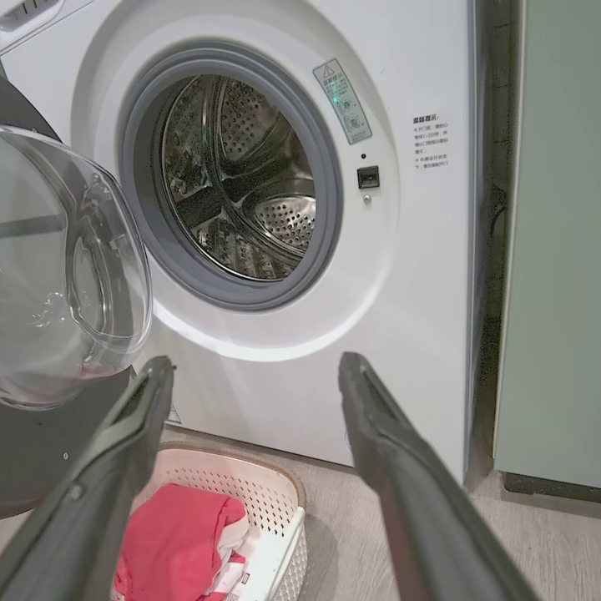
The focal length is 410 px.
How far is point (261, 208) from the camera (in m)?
0.885
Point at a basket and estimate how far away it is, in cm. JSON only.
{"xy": [221, 472], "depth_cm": 60.8}
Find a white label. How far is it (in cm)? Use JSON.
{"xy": [429, 123], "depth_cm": 37.0}
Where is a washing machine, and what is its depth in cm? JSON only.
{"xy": [239, 157], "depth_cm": 83.8}
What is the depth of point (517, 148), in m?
0.358
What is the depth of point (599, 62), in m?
0.303
